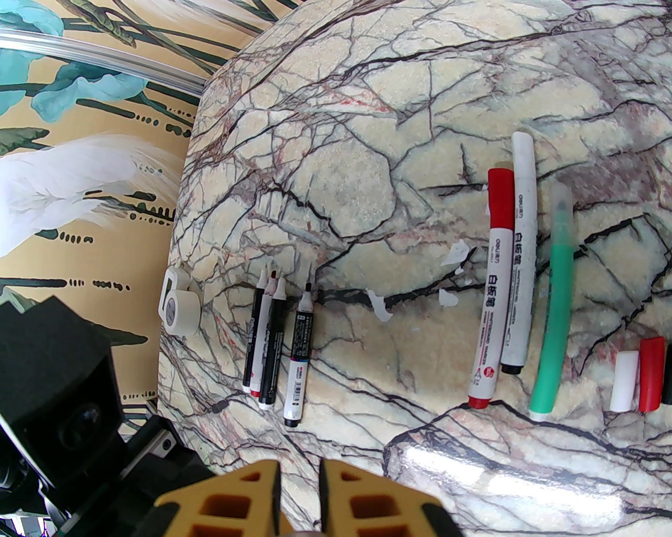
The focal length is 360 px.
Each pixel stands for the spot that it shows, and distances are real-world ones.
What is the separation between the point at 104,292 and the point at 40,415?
65.2 cm

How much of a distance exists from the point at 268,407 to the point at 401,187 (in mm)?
246

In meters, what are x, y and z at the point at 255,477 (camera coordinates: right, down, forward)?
(-0.011, 0.049, 0.073)

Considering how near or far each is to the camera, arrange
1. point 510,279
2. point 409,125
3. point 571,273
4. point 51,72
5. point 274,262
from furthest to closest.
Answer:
1. point 51,72
2. point 274,262
3. point 409,125
4. point 510,279
5. point 571,273

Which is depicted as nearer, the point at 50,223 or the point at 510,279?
the point at 510,279

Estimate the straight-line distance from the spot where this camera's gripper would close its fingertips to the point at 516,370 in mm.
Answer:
137

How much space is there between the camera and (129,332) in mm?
655

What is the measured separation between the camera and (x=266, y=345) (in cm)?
33.5

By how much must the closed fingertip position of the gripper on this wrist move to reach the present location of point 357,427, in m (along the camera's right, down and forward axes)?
(0.040, 0.073, 0.166)

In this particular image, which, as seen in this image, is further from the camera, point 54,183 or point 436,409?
point 54,183

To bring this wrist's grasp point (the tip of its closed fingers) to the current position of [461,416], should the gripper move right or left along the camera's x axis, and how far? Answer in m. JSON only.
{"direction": "right", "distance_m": 0.098}

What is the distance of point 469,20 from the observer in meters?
0.210

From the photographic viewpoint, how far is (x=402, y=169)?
258 mm

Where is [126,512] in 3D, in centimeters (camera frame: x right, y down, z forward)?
(-7.0, 9.6, 10.0)

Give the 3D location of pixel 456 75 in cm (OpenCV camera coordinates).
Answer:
(11.9, -15.3, 22.2)

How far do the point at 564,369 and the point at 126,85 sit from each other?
33.54 inches

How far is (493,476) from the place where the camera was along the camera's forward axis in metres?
0.165

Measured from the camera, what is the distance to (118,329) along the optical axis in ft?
2.098

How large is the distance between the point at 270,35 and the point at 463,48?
37.4cm

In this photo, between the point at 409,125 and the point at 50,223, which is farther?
the point at 50,223

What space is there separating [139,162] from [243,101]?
30.6 centimetres

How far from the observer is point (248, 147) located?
45.1 cm

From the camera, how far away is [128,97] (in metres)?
0.626

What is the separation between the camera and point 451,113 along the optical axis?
0.225 meters

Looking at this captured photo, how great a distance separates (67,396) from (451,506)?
0.233 m

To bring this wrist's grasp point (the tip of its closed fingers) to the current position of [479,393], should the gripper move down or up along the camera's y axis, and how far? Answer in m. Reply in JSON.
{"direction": "down", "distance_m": 0.021}

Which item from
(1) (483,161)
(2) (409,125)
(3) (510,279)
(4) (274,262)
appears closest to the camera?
(3) (510,279)
